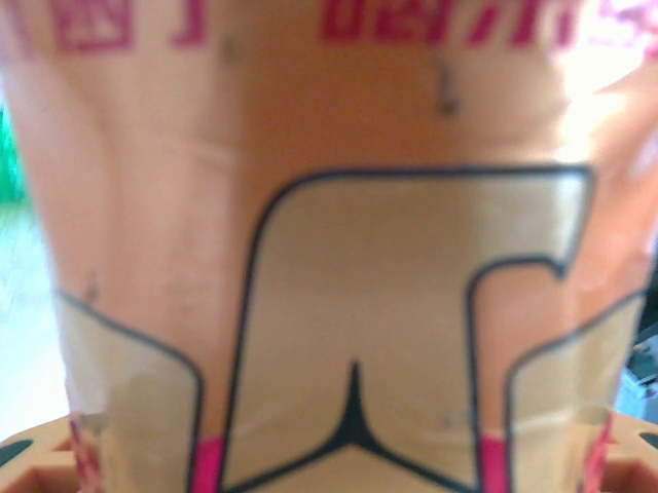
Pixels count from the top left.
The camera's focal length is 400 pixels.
deeper object, point (40, 328) vs point (614, 430): point (40, 328)
camera range to point (37, 355) (centimeters): 23.8
point (632, 426) z distance from camera (centimeters): 6.4
point (44, 433) range from camera (centimeters): 6.6
farther of point (94, 468) and point (47, 287): point (47, 287)
